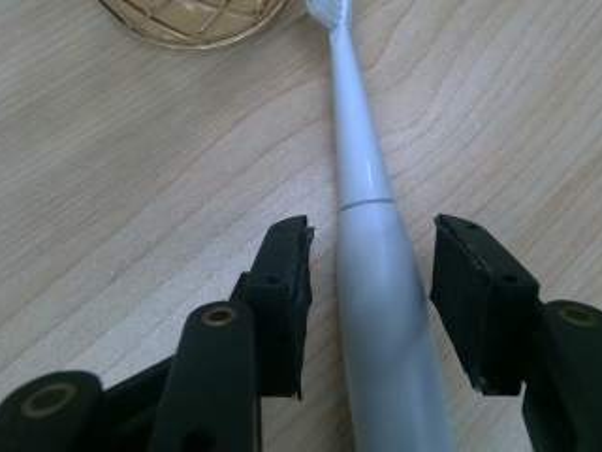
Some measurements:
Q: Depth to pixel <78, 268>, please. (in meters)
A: about 0.128 meters
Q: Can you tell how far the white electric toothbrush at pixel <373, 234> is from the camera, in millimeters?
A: about 91 millimeters
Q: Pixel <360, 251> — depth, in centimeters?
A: about 9.1 centimeters
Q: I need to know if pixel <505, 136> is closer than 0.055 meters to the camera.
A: no
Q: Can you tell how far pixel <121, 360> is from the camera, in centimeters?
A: about 12.2 centimeters
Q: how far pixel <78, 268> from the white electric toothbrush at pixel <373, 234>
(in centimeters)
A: about 9.2 centimeters
